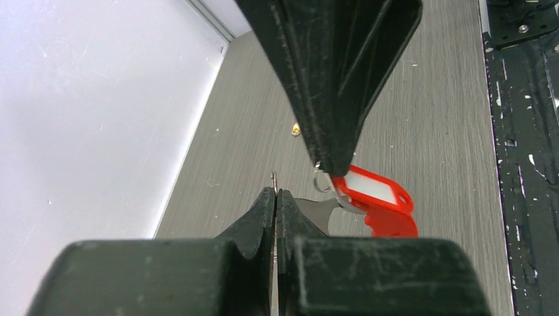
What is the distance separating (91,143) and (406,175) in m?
0.670

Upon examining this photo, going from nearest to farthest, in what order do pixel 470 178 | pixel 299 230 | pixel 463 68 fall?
pixel 299 230, pixel 470 178, pixel 463 68

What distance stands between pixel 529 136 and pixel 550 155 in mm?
31

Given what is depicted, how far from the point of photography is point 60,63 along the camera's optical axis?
624 millimetres

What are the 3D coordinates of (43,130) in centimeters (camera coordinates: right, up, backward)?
(-49.2, 6.2, -58.9)

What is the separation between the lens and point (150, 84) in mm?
785

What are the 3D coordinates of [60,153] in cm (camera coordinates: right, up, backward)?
(-47.2, 1.3, -60.8)

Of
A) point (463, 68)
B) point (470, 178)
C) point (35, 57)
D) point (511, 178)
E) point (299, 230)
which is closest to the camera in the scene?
point (299, 230)

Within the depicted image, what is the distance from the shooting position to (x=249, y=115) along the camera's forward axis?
71.5cm

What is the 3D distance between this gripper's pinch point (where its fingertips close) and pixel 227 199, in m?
0.486

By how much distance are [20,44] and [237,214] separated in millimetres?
561

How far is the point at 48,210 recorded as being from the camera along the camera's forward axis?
1.910 feet

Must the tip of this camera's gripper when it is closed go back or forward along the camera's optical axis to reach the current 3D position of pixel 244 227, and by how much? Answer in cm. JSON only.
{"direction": "back", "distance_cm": 5.8}

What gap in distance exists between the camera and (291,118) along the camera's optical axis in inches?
24.09

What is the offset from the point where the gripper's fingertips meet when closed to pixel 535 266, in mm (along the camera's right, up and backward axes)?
(260, -89, -134)

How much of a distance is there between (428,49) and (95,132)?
72.2 cm

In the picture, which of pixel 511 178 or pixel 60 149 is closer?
pixel 511 178

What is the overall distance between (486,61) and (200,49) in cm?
80.1

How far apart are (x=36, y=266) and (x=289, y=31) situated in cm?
71.8

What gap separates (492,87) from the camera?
0.388 metres

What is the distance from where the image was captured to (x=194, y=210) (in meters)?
0.669

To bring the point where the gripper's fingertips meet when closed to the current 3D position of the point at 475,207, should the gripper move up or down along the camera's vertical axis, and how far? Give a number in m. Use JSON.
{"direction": "down", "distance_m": 0.039}

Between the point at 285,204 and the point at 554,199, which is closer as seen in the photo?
the point at 285,204

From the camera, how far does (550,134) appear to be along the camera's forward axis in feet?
1.065

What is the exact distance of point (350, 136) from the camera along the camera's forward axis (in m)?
0.119

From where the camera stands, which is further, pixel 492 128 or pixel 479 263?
pixel 492 128

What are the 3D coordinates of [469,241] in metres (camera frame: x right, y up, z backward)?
(0.219, -0.094, -0.326)
